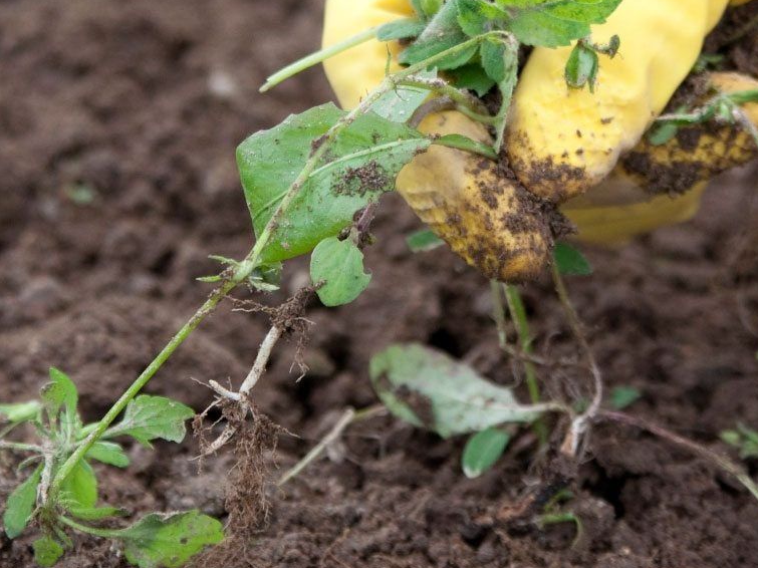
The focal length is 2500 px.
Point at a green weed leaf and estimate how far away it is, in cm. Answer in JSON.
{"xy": [325, 182], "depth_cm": 49.7}
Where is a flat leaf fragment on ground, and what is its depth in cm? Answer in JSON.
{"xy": [443, 391], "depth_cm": 58.2}
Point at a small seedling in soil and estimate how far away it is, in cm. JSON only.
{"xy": [79, 486], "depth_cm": 51.6}
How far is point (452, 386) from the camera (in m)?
0.583
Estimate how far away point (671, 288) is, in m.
0.641
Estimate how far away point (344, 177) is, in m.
0.497
